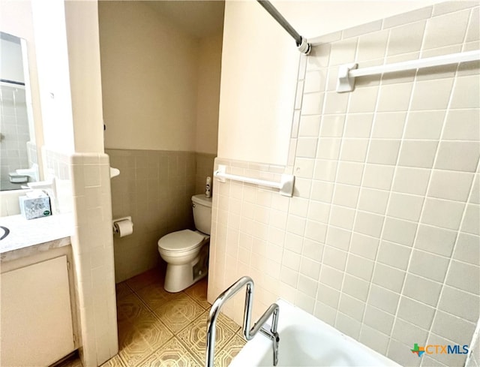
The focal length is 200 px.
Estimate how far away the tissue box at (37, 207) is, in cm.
119.5
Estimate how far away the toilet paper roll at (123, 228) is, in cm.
154.8
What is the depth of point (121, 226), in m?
1.584
